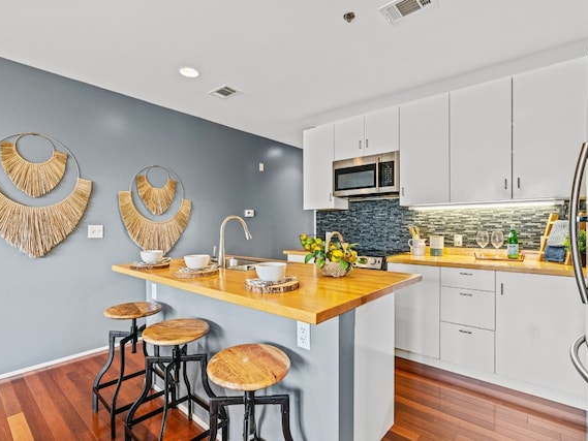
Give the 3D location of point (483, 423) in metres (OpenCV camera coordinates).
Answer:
(1.14, 1.23, 1.89)

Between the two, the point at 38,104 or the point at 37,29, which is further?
the point at 38,104

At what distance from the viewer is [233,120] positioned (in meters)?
3.86

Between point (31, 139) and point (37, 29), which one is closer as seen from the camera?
point (37, 29)

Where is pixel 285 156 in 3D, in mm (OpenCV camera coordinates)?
(-134, -1024, 5015)

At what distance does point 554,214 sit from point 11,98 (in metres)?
4.47

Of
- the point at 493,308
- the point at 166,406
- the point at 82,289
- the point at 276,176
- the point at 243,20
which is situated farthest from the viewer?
the point at 276,176

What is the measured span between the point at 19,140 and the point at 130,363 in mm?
2055

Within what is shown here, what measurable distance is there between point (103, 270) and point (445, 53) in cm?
345

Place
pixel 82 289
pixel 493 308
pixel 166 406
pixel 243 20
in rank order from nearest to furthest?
pixel 166 406 → pixel 243 20 → pixel 493 308 → pixel 82 289

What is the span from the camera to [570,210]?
4.10ft

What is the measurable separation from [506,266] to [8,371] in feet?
12.8

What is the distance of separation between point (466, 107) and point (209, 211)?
2.94 meters

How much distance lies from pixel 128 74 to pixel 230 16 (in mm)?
1280

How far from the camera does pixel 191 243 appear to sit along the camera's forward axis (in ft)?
12.1

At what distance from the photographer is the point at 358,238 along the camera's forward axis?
3.86m

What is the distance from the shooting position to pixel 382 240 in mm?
3621

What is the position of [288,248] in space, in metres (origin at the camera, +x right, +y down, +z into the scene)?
(-0.08, 0.45, 5.02)

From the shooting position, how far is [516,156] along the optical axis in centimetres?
254

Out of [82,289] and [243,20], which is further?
[82,289]

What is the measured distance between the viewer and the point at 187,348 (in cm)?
207

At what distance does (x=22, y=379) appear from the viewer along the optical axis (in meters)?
2.43

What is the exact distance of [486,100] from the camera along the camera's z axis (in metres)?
2.68
